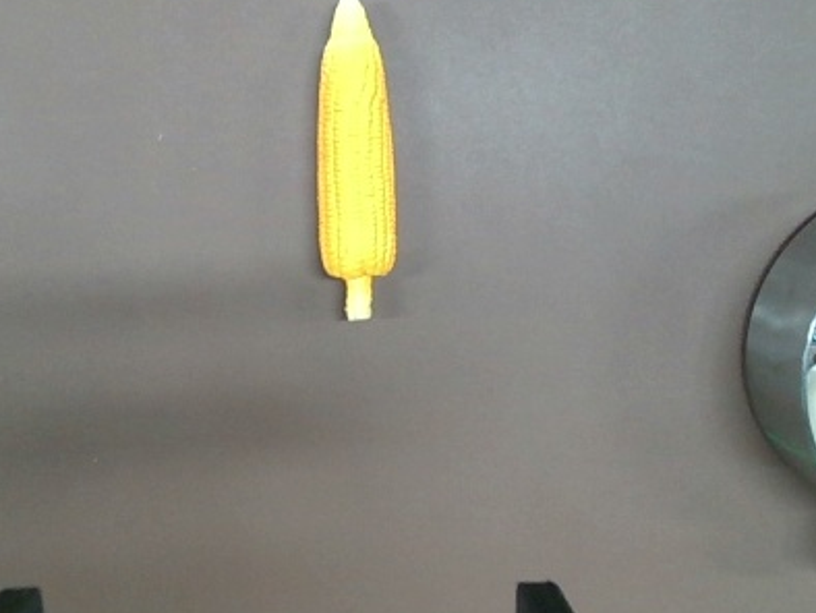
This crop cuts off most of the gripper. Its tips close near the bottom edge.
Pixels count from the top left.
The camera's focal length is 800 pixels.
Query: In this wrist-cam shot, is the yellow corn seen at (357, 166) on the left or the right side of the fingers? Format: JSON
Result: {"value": "right"}
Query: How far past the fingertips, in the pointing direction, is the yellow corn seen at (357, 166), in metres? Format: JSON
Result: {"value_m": 0.359}
